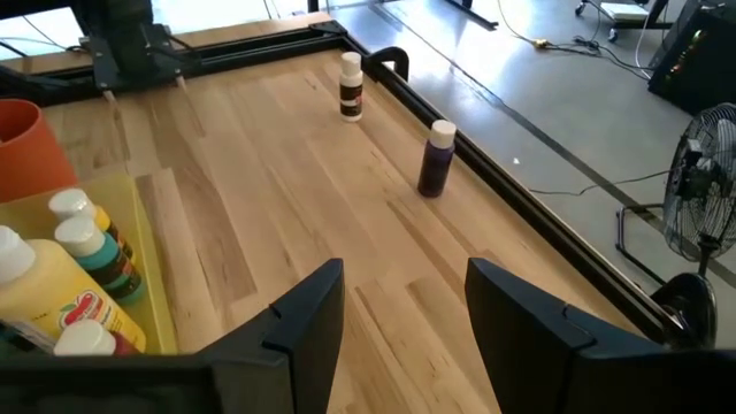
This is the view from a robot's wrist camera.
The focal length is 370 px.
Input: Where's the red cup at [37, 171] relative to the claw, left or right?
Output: Left.
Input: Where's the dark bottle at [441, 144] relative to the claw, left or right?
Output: Right.
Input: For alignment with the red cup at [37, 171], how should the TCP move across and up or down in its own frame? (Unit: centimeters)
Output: Left 33.9 cm; down 3.8 cm.
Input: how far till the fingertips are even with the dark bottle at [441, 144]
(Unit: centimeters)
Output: Roughly 32.2 cm.
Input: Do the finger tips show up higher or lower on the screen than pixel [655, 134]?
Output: Lower.
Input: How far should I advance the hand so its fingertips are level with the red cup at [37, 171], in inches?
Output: Roughly 9.8 in.
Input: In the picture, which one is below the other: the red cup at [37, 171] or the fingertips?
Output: The fingertips.
